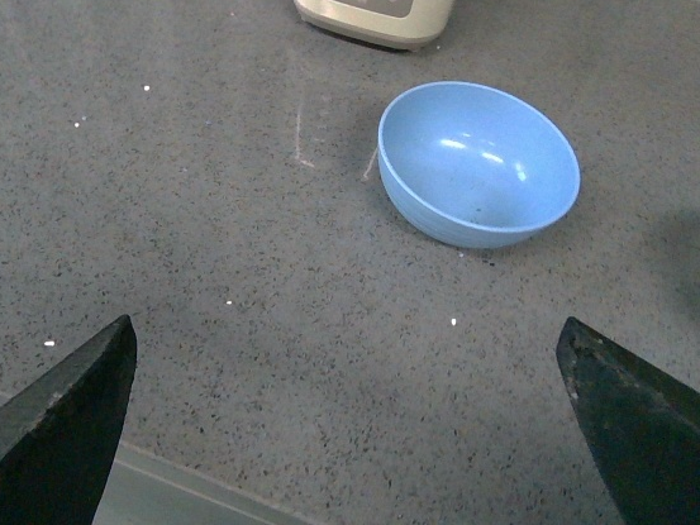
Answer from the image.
To reach the blue bowl at (479, 170), the hand has to go right.
The approach-axis offset between the TCP and the blue bowl at (479, 170) is 27.3 cm.
